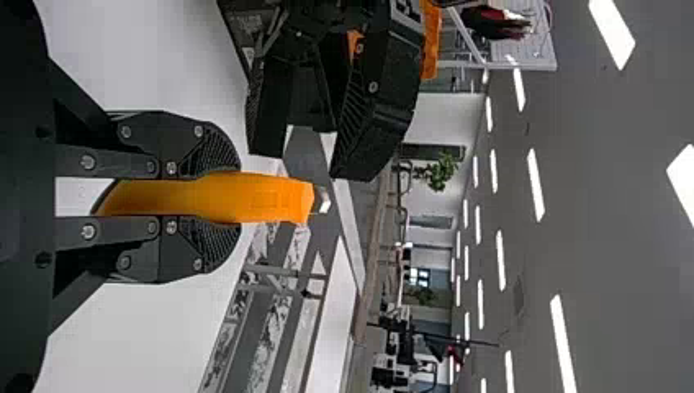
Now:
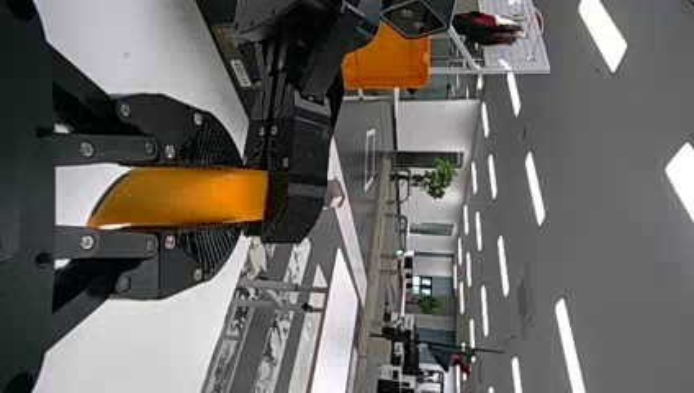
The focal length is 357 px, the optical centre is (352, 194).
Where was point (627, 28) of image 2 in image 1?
[637, 27]
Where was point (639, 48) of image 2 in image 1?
[648, 47]
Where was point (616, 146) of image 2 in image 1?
[619, 146]
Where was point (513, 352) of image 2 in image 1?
[506, 346]
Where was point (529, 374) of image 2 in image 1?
[522, 367]
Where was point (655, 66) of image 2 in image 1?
[663, 66]
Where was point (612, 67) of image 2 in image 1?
[620, 65]
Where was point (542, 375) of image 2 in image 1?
[534, 369]
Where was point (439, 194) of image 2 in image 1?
[440, 187]
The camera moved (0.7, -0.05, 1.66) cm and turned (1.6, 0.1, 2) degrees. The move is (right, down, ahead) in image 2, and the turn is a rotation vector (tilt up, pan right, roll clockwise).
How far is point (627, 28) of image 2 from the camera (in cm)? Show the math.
In image 1: (637, 27)
Lens distortion: small
Corrected for the turn = (637, 27) rotated by (-1.6, -0.1, -2) degrees = (627, 30)
Parallax in y = 30 - 28 = 2 px, too small to triangulate
Depth ≈ 319.1 cm
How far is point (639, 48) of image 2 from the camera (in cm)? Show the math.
In image 1: (648, 47)
Lens distortion: small
Corrected for the turn = (648, 47) rotated by (-1.6, -0.1, -2) degrees = (639, 49)
Parallax in y = 49 - 48 = 1 px, too small to triangulate
Depth ≈ 299.6 cm
